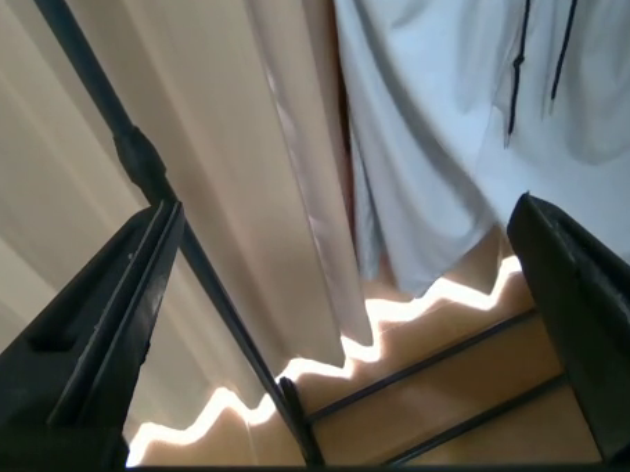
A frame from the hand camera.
(1) Looking at this photo, is pixel (381, 292) or pixel (22, 209) farther from where the picture was taken?
Solution: pixel (381, 292)
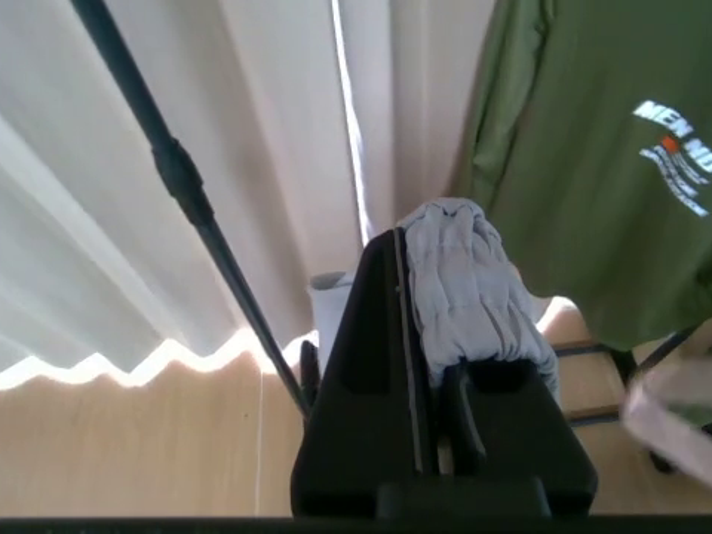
(2) Looking at this photo, is pixel (236, 46) or pixel (208, 485) farther from where the picture was taken?
Solution: pixel (208, 485)
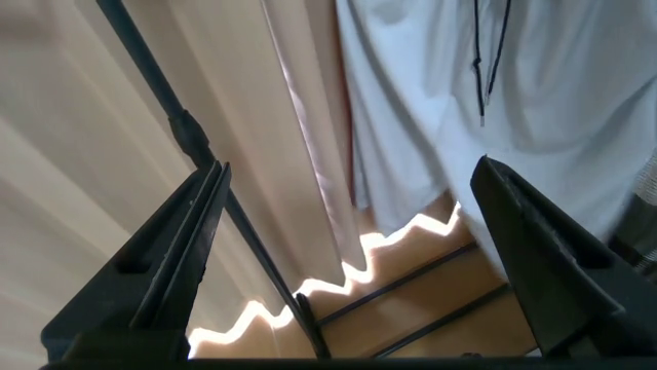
(3) Looking at this photo, is pixel (500, 30) or pixel (332, 264) farther from where the picture was taken?
Solution: pixel (332, 264)
